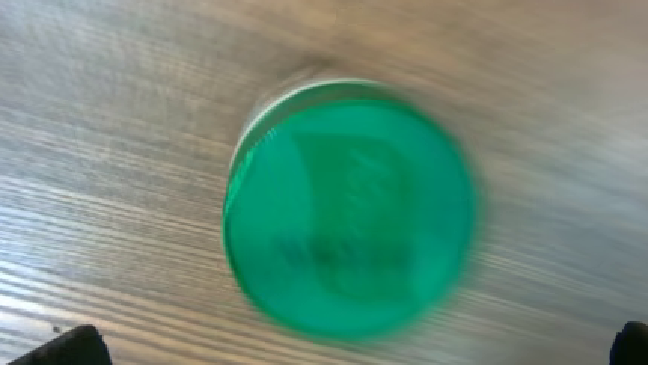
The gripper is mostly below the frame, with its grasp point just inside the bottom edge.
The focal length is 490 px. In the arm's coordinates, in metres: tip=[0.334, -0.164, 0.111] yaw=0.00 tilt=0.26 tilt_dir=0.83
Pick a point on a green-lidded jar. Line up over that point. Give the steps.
Green-lidded jar: pixel (350, 220)
Going straight down, the gripper lands at: (332, 262)
Gap right in the picture ≈ 0.005 m
Gap up in the picture ≈ 0.012 m
Picture right, in the arm's axes = (cos(yaw), sin(yaw)) = (cos(0.00), sin(0.00)) = (1.000, 0.000)
Picture up, in the arm's axes = (-sin(yaw), cos(yaw)) = (0.000, 1.000)
Move = gap right * picture right + gap up * picture up = 0.005 * (1.000, 0.000) + 0.012 * (0.000, 1.000) = (0.005, 0.012) m
Target = tip + move = (0.334, -0.164) + (0.005, 0.012) = (0.339, -0.152) m
Distance to move = sqrt(0.005^2 + 0.012^2) = 0.013 m
Already lined up (within 0.02 m)? 0.013 < 0.02, so yes
